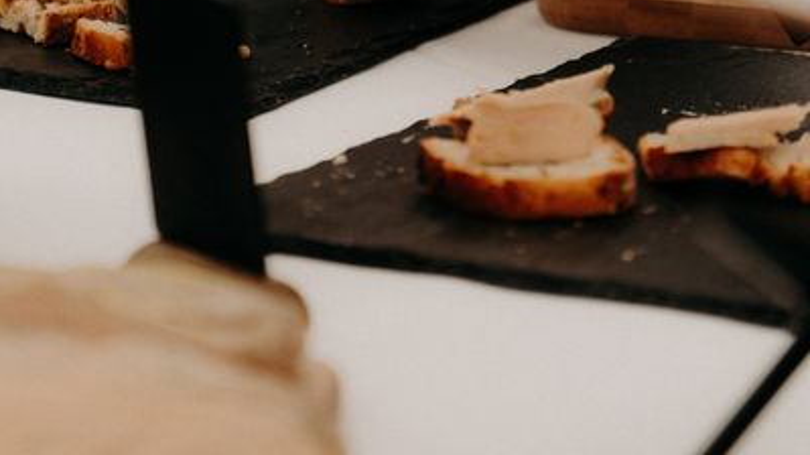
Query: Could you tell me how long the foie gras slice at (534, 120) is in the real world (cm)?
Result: 7 centimeters.
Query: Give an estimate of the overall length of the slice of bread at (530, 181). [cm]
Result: It's about 8 centimeters long.
